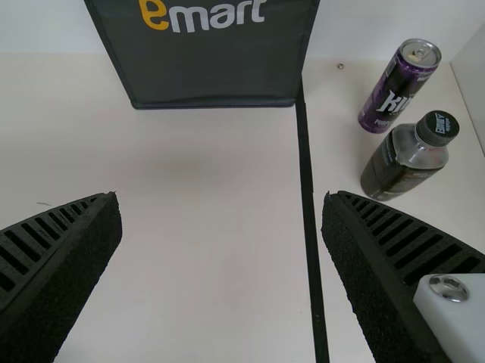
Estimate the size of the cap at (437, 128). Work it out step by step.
True size ≈ 4.2 cm
Opposite edges: (424, 141), (451, 115)
Size in pixels = √((451 − 424)² + (141 − 115)²) = 37 px
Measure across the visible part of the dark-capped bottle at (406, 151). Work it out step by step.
True size ≈ 7.6 cm
Opposite edges: (392, 130), (425, 179)
Size in pixels = √((425 − 392)² + (179 − 130)²) = 59 px
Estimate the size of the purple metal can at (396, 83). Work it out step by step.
True size ≈ 15.6 cm
Opposite edges: (363, 126), (430, 42)
Size in pixels = √((430 − 363)² + (126 − 42)²) = 107 px
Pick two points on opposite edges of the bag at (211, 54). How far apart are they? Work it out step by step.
True size ≈ 28.2 cm
Opposite edges: (109, 54), (305, 54)
Size in pixels = 305 − 109 = 196 px
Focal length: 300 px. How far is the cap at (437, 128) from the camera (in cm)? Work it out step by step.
Depth = focal length × true size / size in pixels = 300 × 4.2 / 37 = 34.1 cm
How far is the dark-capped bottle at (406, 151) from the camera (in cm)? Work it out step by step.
Depth = focal length × true size / size in pixels = 300 × 7.6 / 59 = 38.6 cm
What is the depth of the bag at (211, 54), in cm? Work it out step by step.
Depth = focal length × true size / size in pixels = 300 × 28.2 / 196 = 43.2 cm
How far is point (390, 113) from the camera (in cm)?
47.0
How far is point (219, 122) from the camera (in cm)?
52.3
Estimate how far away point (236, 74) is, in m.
0.457
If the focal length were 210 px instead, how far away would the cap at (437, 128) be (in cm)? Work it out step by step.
Depth = focal length × true size / size in pixels = 210 × 4.2 / 37 = 23.8 cm
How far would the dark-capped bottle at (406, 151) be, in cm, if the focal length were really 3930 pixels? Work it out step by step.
Depth = focal length × true size / size in pixels = 3930 × 7.6 / 59 = 506.2 cm
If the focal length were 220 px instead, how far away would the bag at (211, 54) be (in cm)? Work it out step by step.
Depth = focal length × true size / size in pixels = 220 × 28.2 / 196 = 31.7 cm
